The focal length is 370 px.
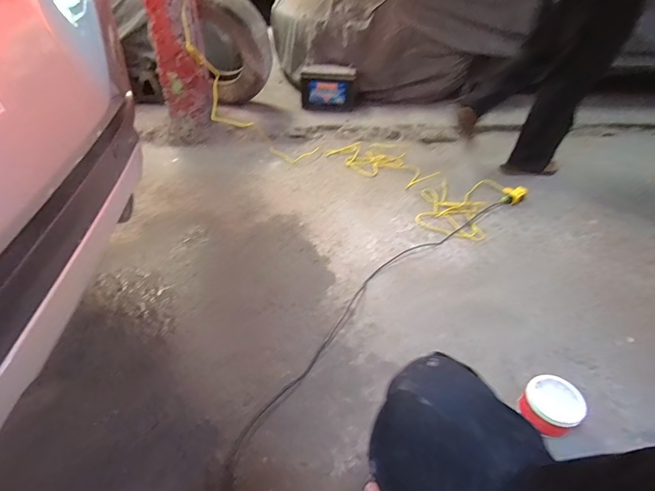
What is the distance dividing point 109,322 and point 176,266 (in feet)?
0.794

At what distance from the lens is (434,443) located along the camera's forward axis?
1.211ft

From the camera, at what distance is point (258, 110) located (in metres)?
2.085

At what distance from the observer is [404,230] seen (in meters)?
1.284

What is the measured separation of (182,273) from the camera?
112.5 cm

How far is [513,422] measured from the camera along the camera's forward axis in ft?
1.272

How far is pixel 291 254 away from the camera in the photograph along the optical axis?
1191 mm

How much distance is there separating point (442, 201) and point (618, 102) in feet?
3.550

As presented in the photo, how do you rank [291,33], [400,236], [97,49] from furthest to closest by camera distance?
[291,33] > [400,236] > [97,49]

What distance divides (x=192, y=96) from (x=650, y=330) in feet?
6.050

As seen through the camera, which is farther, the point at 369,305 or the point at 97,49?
the point at 369,305

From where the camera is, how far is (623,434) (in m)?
0.746

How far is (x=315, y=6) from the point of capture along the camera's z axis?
6.199ft

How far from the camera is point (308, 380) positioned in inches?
33.90

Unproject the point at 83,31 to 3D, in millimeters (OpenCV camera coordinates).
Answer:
(-377, -331, 564)

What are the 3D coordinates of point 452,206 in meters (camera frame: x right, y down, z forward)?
(0.471, -0.148, 1.385)

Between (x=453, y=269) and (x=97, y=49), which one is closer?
(x=97, y=49)

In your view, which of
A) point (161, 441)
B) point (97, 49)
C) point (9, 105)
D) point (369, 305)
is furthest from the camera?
point (369, 305)

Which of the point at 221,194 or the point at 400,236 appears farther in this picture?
the point at 221,194

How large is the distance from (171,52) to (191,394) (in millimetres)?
1352

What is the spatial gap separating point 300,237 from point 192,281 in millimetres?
400

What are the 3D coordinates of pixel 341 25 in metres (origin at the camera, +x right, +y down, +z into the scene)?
(0.072, -1.147, 1.899)

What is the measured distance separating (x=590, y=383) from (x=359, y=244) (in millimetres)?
730
